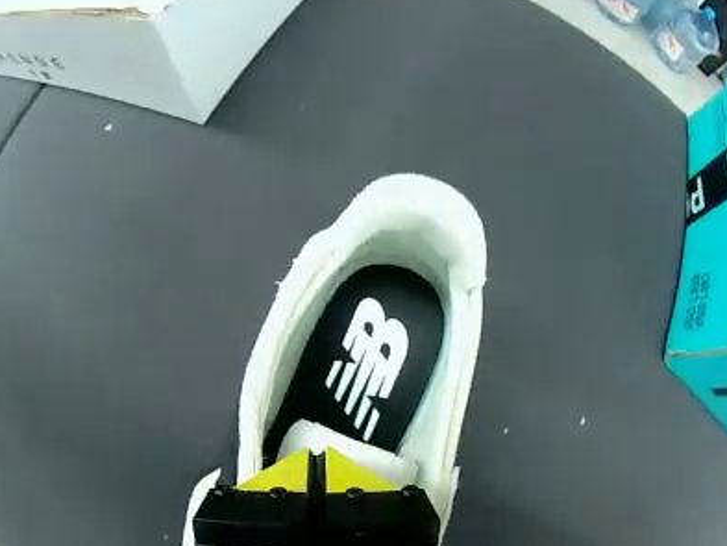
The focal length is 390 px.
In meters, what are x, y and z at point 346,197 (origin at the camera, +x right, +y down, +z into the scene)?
(-0.010, -0.046, 0.236)

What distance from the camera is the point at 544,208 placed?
24.9 cm

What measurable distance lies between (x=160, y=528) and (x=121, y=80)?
29.8cm

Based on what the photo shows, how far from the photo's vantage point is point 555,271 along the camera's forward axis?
23.9 cm

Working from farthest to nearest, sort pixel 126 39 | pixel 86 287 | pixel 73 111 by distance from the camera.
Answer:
pixel 73 111
pixel 86 287
pixel 126 39

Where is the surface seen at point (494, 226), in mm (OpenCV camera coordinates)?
(84, -31, 241)

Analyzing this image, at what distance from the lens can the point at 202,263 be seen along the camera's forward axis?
0.219m

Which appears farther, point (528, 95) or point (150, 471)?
point (528, 95)

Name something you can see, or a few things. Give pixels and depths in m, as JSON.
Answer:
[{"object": "white sneaker", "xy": [457, 271], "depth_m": 0.130}]

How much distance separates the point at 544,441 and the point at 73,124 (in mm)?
415

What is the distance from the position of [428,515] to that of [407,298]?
11.1 cm

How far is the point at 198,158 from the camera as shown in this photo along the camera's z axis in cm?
23.4

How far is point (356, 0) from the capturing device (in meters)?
0.279

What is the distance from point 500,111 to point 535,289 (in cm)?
13.3

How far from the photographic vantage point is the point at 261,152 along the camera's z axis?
23.8cm

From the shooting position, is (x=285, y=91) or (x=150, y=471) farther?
(x=285, y=91)

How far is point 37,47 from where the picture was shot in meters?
0.181

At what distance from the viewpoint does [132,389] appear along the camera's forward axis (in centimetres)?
19.8
